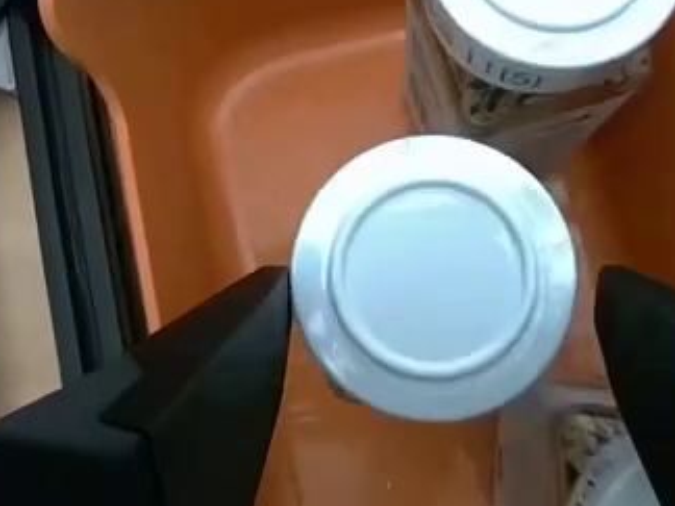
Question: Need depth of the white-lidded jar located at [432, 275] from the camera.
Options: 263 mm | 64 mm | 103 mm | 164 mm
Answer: 103 mm

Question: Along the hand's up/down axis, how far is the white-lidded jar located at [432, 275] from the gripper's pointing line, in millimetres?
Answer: Up 8 mm.

